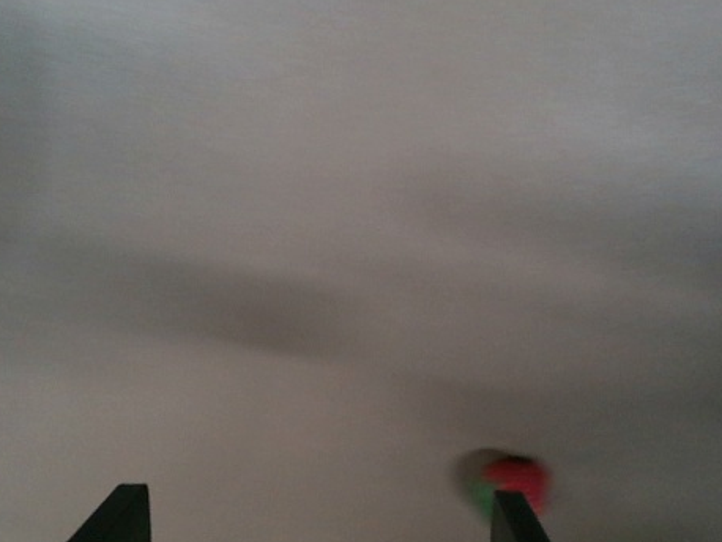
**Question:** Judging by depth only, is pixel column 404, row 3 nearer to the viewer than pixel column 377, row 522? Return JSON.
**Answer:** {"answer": true}

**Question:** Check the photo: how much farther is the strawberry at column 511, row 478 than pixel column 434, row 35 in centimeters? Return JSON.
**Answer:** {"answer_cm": 3.8}

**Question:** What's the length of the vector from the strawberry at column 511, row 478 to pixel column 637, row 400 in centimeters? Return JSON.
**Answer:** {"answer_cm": 6.5}

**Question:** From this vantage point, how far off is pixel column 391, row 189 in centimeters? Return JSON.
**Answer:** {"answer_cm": 24.8}

